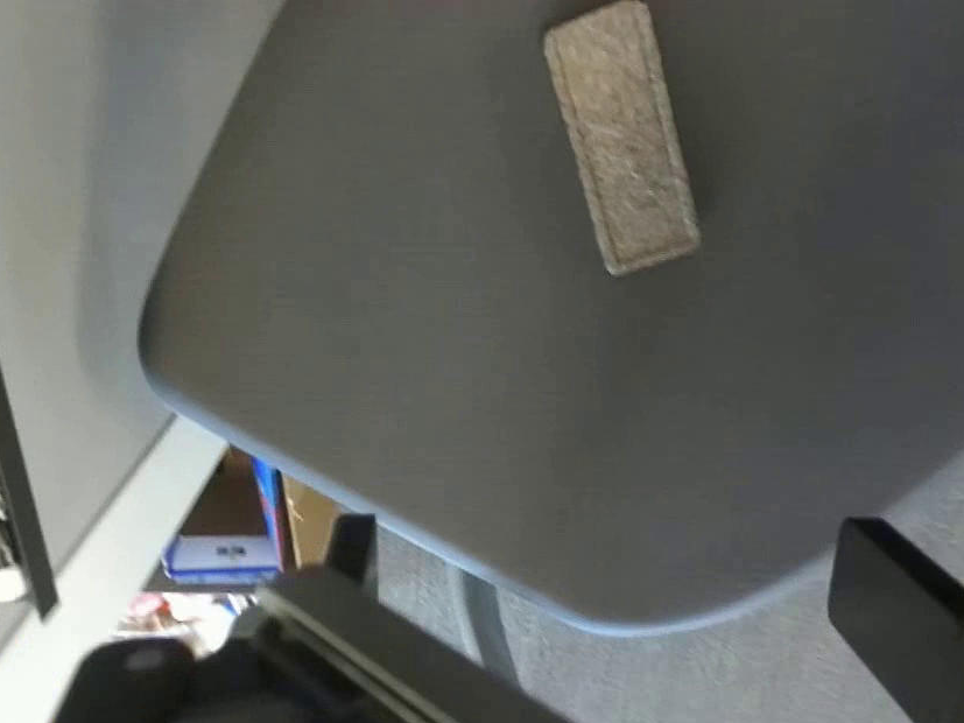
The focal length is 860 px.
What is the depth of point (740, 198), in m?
0.46
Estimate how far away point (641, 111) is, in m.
0.43
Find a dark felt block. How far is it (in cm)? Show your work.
Position in the image: (624, 134)
Edge pixels: (573, 151), (674, 123)
Size in pixels = √((674 - 573)² + (151 - 123)²) = 105 px
Actual size ≈ 5.2 cm
Depth = focal length · actual size / size in pixels = 860 · 5.2 / 105 = 42.6 cm
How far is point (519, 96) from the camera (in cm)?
44.9
